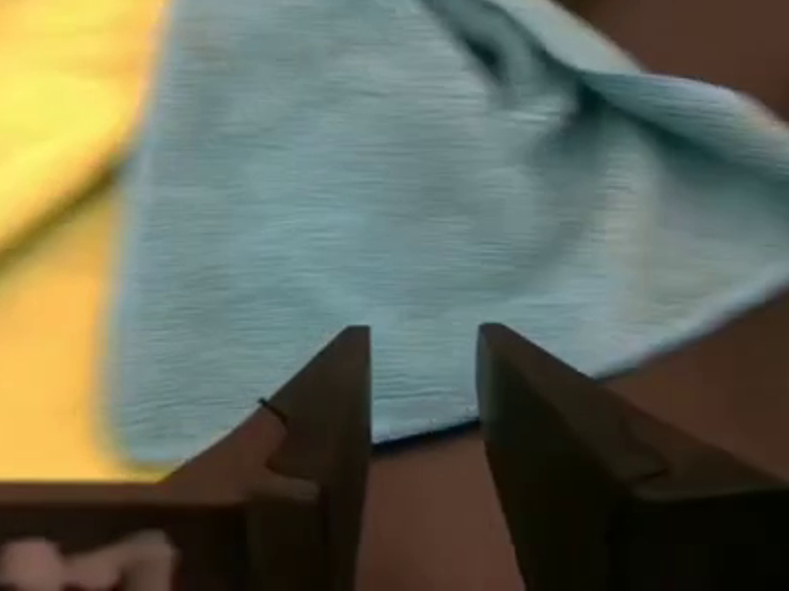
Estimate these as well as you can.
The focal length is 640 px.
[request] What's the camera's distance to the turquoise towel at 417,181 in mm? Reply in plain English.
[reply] The estimated depth of the turquoise towel at 417,181 from the camera is 223 mm.
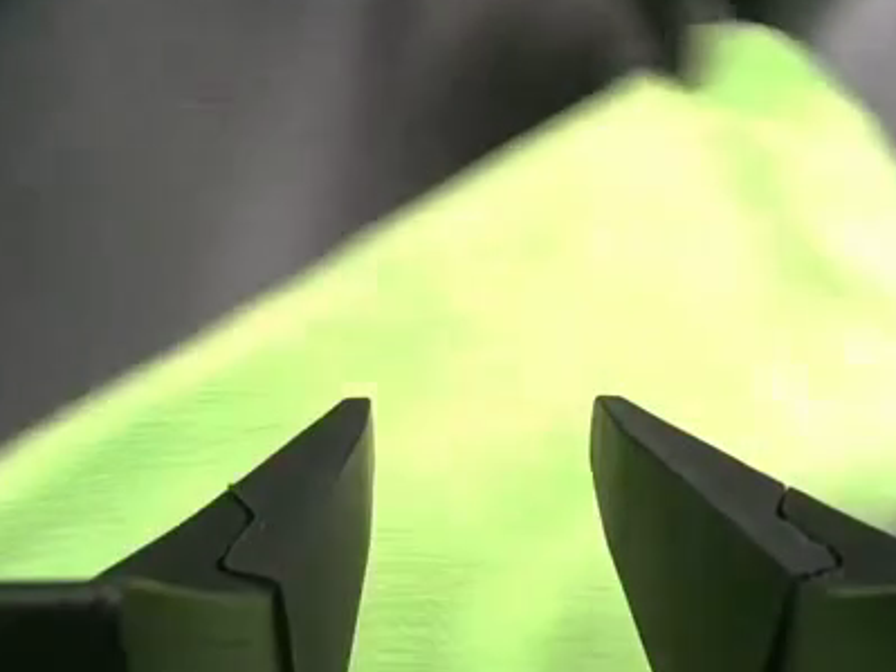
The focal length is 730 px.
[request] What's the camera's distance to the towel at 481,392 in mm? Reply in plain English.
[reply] The estimated depth of the towel at 481,392 from the camera is 192 mm.
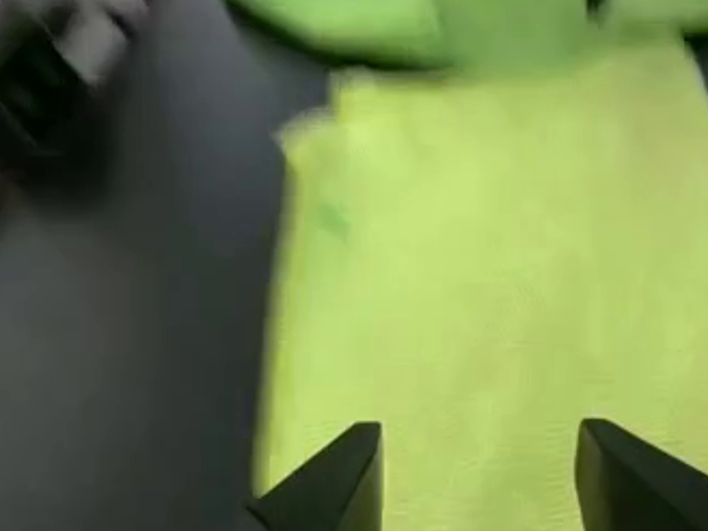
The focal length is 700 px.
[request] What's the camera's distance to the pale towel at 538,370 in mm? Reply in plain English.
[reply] The estimated depth of the pale towel at 538,370 from the camera is 195 mm.
